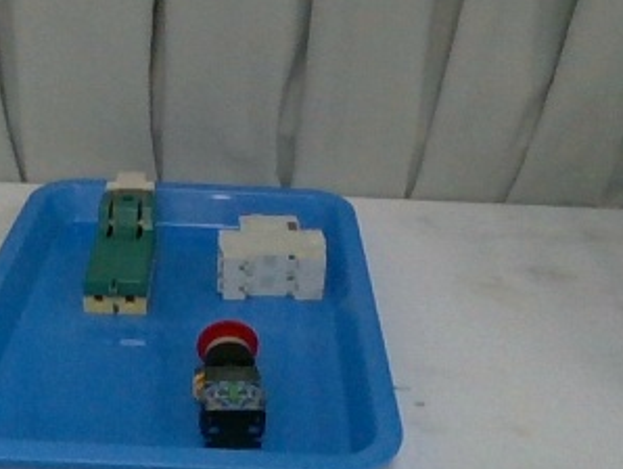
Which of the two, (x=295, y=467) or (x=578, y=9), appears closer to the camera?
(x=295, y=467)

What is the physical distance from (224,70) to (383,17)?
13.1 centimetres

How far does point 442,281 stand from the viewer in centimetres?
65.0

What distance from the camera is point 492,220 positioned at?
74.9 cm

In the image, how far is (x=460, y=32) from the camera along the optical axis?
680 mm

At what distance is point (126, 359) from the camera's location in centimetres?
52.8

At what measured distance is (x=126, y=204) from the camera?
2.021 feet

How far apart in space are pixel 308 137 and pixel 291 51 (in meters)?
0.077

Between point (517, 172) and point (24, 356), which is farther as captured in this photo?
point (517, 172)

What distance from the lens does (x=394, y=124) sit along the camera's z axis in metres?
0.721

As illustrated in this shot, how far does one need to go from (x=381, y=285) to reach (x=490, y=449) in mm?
178

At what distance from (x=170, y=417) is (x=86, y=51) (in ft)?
1.055

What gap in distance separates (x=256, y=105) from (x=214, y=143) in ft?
0.163

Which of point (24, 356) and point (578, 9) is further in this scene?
point (578, 9)

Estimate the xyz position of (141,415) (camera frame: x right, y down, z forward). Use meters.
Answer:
(-0.101, 0.107, 0.483)

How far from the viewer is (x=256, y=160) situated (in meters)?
0.728

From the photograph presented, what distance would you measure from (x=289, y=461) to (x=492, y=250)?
1.107 ft

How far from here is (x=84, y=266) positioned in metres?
0.621

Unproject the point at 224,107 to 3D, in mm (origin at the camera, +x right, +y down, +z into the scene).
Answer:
(-73, -105, 696)

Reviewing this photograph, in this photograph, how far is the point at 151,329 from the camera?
55.8 cm

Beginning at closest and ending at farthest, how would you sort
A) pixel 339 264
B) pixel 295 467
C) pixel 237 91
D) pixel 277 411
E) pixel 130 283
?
pixel 295 467, pixel 277 411, pixel 130 283, pixel 339 264, pixel 237 91

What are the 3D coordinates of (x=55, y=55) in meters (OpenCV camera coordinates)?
(-0.205, -0.143, 0.656)

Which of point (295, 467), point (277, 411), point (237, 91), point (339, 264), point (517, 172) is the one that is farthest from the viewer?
point (517, 172)
